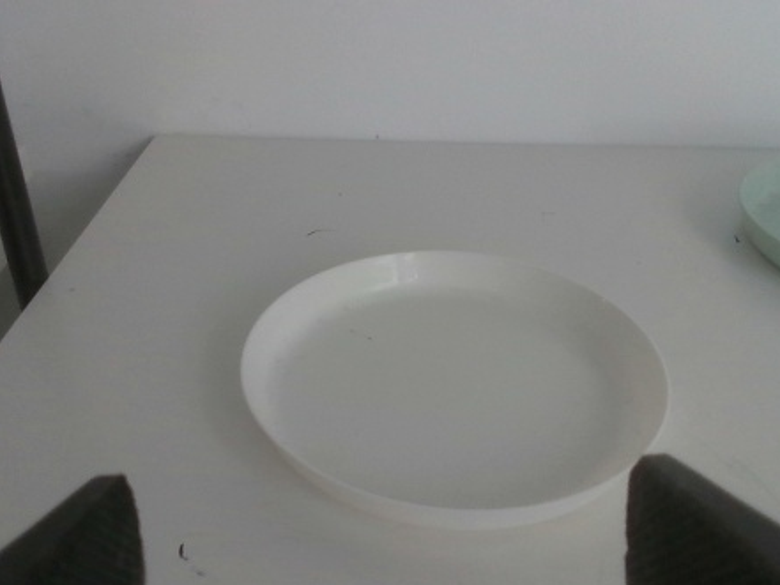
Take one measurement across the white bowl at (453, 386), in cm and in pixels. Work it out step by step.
Real size ≈ 18.8 cm
Edge pixels: (243, 390), (667, 390)
Size in pixels = 667 − 243 = 424 px
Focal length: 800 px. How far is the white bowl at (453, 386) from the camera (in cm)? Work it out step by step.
Distance = focal length × real size ÷ size in pixels = 800 × 18.8 ÷ 424 = 35.5 cm
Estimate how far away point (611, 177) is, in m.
0.59
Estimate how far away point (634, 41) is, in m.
0.58
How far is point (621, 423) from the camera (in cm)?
35.2
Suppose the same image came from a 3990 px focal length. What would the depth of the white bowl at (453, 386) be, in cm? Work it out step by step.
Distance = focal length × real size ÷ size in pixels = 3990 × 18.8 ÷ 424 = 176.9 cm
